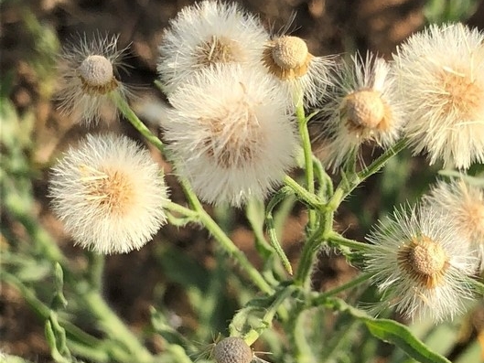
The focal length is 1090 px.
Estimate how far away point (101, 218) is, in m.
0.122
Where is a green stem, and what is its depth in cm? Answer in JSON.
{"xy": [306, 154], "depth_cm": 11.6}
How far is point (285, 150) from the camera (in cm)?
11.6
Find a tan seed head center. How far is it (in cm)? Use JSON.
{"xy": [459, 94], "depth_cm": 11.7}
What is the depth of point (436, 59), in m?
0.117
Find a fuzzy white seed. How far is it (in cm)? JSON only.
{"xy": [457, 93], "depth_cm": 11.7}
